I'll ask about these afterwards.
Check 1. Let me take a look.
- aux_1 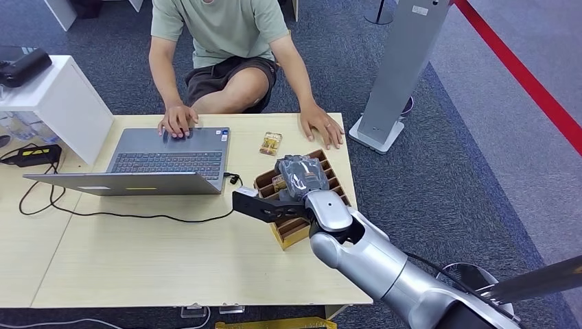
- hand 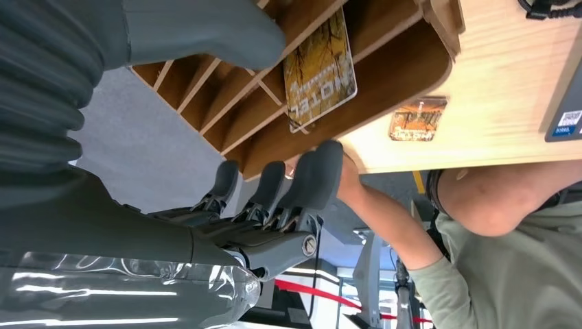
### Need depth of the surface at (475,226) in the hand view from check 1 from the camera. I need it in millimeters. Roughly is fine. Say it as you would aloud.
four hundred ninety-two millimetres

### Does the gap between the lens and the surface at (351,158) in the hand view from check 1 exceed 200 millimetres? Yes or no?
yes

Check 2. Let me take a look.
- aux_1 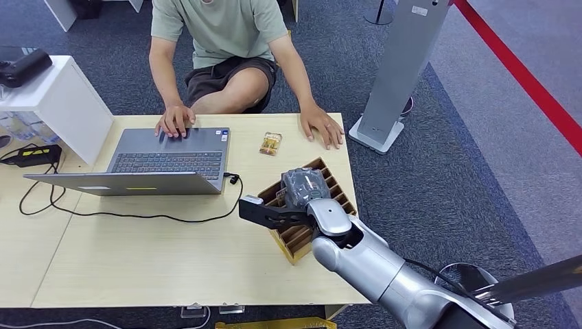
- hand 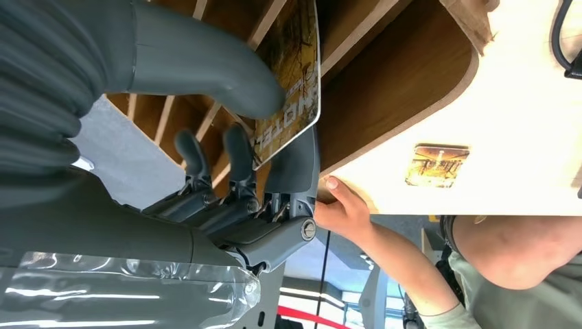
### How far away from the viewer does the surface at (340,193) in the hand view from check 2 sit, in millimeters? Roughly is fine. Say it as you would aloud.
three hundred ninety millimetres

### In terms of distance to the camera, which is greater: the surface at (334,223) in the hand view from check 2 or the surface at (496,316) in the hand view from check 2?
the surface at (496,316) in the hand view from check 2

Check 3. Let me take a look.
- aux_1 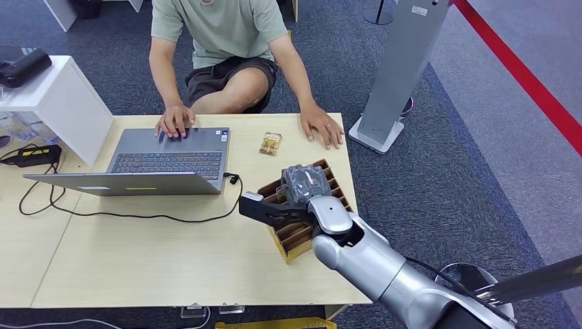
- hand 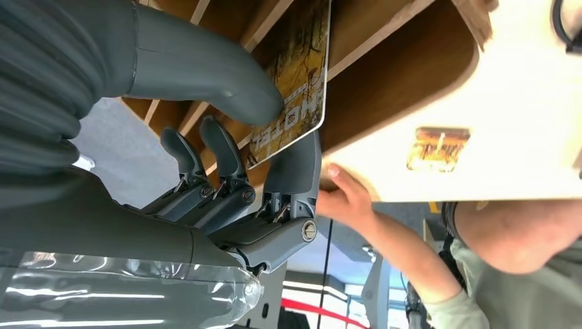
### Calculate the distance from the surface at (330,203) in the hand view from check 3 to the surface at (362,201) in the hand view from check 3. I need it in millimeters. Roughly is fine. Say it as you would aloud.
forty-seven millimetres

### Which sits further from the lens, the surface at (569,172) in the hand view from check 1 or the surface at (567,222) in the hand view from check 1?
the surface at (567,222) in the hand view from check 1

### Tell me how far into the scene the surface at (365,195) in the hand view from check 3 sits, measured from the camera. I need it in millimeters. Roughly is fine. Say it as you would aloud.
four hundred nineteen millimetres

